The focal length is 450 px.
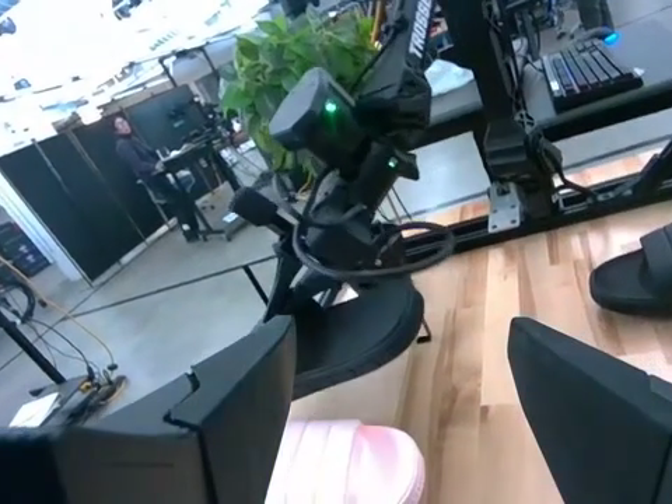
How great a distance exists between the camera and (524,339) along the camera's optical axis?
9.5 centimetres

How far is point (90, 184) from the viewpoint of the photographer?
15.422 feet

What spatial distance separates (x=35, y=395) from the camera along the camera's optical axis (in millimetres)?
3030

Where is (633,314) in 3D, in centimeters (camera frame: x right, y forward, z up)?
(31.7, 46.0, -6.6)

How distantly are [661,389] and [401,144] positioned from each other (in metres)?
0.40

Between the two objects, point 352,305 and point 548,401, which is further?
point 352,305

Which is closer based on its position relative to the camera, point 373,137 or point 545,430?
point 545,430

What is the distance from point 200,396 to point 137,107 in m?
5.26

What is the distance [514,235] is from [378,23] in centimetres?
38.2

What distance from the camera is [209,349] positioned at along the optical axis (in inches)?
108.64

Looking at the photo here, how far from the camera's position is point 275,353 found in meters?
0.09

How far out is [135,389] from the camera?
272.5cm

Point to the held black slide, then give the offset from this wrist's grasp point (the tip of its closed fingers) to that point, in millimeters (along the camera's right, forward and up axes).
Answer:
(352, 329), offset (-2, 294, -49)

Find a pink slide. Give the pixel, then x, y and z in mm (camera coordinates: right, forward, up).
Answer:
(346, 462), at (9, 371, -174)

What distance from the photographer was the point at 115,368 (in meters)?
3.10

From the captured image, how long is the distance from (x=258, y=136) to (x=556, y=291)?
429 mm

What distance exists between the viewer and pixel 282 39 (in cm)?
51.9

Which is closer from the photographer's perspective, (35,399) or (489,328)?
(489,328)

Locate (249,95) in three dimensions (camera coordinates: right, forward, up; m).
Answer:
(-0.099, 0.532, 0.181)
